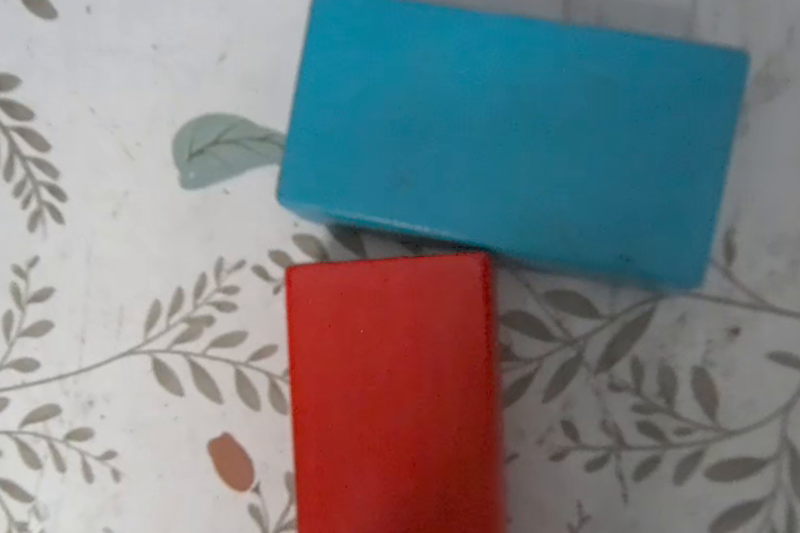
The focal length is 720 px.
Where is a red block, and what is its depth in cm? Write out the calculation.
Position in the image: (400, 483)
Edges: (295, 494), (504, 484)
Apparent span = √((504 - 295)² + (494 - 484)²) = 209 px
Real span ≈ 2.9 cm
Depth = focal length · real span / apparent span = 720 · 2.9 / 209 = 10.0 cm
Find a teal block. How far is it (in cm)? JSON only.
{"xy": [512, 137], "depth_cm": 9.6}
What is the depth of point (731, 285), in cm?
10.6
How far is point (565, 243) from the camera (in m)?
0.094
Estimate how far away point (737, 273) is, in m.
0.106
